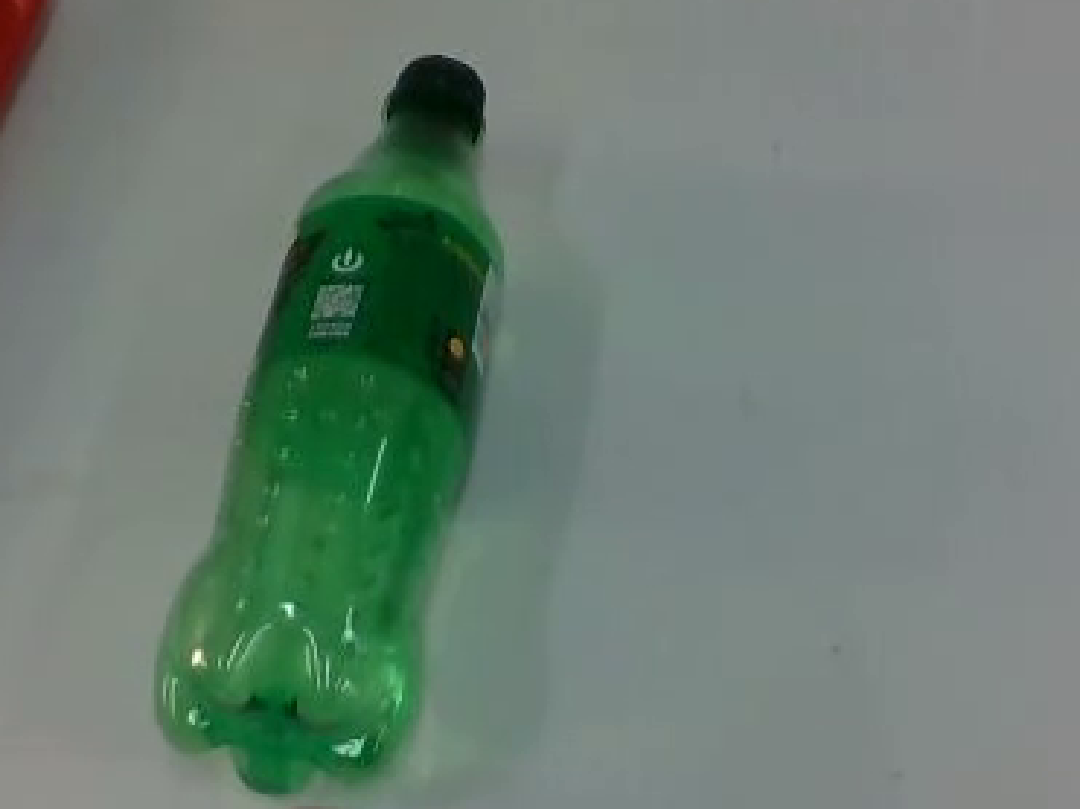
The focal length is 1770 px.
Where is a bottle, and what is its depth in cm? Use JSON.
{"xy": [289, 659], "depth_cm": 40.9}
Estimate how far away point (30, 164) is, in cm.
58.9
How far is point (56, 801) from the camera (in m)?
0.44
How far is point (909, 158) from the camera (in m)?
0.58
